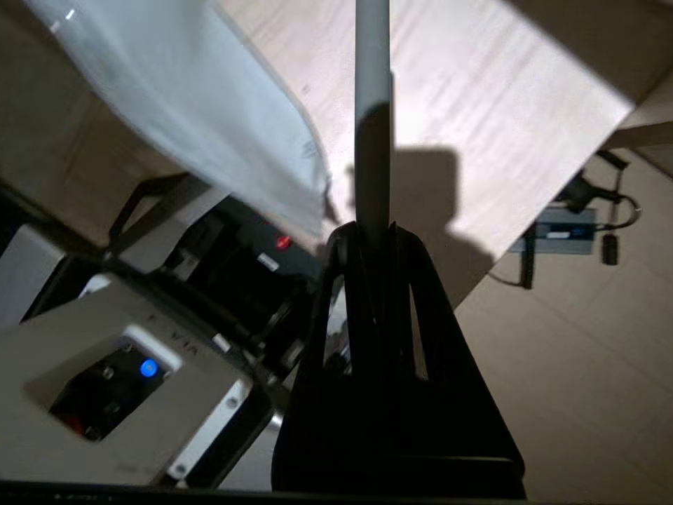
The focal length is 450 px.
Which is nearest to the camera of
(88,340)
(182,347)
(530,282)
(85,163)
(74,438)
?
(74,438)

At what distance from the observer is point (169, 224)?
2.842 feet

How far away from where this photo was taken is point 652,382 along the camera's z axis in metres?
1.07

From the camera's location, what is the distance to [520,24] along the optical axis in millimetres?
279

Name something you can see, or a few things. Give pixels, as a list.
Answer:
- handle (373, 106)

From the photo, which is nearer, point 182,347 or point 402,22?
point 402,22

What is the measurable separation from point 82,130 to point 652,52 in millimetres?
1220

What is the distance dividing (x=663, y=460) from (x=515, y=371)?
0.42 metres

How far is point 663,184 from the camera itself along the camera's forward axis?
0.99 metres

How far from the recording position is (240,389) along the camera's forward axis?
0.45 m

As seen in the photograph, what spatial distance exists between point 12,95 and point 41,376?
1169 millimetres

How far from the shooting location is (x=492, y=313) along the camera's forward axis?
1.10 m

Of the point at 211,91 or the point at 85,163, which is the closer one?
the point at 211,91

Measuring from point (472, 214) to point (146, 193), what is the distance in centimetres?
77.4

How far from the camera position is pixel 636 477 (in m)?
1.12

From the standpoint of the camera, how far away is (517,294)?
1.08 m

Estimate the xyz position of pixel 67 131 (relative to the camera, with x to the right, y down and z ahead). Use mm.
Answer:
(-694, -310, 1142)

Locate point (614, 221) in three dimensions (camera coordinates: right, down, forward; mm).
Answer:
(621, -69, 1018)
